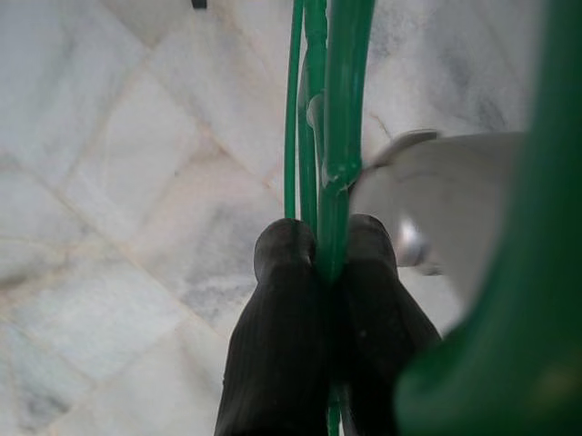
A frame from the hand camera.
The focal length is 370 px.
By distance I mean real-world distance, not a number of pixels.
Operator: I'd like to know the distance between the spot at pixel (x=92, y=75) and the spot at pixel (x=161, y=17). Roughly is fine.
Robot: 0.14 m
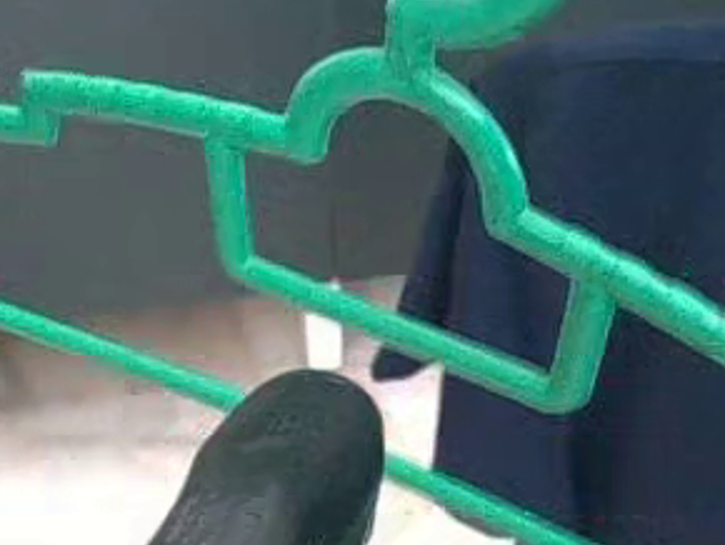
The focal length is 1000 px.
Operator: I'd like to know the distance between the spot at pixel (x=16, y=428) and the spot at pixel (x=138, y=423). Roughly is fine.
Robot: 0.13 m
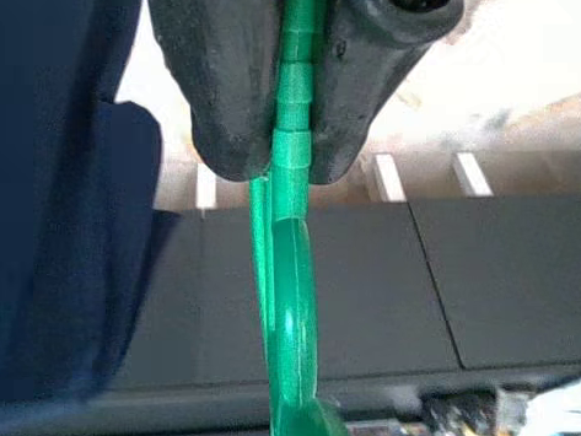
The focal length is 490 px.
Operator: I'd like to know the distance between the spot at pixel (x=204, y=54) and the spot at pixel (x=279, y=123). Roughly is fine.
Robot: 0.02 m
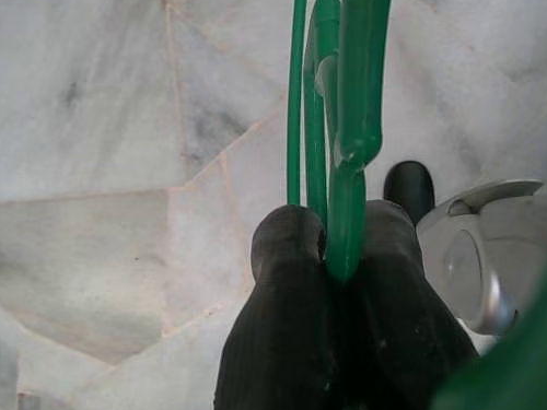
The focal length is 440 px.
Operator: I'd like to know the distance between the spot at pixel (x=49, y=58) and the spot at pixel (x=382, y=174). Roughly is fine.
Robot: 0.52 m
